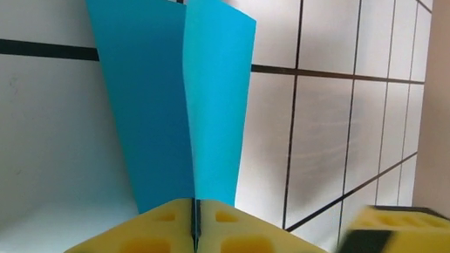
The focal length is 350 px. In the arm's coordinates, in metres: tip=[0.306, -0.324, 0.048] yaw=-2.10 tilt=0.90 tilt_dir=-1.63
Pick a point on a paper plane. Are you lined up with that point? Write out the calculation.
Paper plane: pixel (167, 107)
Where the gripper would land if lowered straight down: (113, 182)
Gap right in the image ≈ 0.014 m
Gap up in the image ≈ 0.026 m
Image right, in the arm's axes = (cos(yaw), sin(yaw)) = (cos(-2.10), sin(-2.10)) = (-0.505, -0.863)
Image up, in the arm's axes = (-sin(yaw), cos(yaw)) = (0.863, -0.505)
Move = gap right × image right + gap up × image up = 0.014 × (-0.505, -0.863) + 0.026 × (0.863, -0.505) = (0.015, -0.025) m
Goal = tip + move = (0.306, -0.324) + (0.015, -0.025) = (0.321, -0.349) m
Distance to move = √(0.015² + (-0.025)²) = 0.029 m
Lined up (within 0.02 m)? 0.029 ≥ 0.02, so no
